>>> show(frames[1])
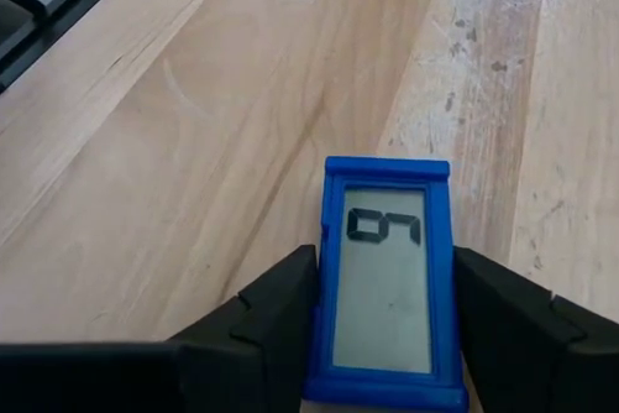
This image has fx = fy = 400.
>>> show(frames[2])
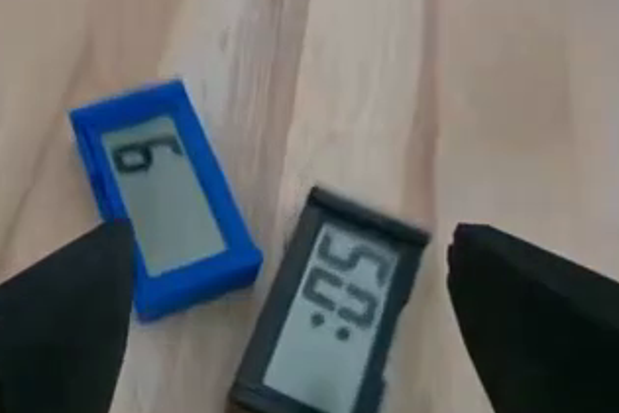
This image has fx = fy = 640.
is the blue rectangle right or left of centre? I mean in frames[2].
Left
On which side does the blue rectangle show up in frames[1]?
Right
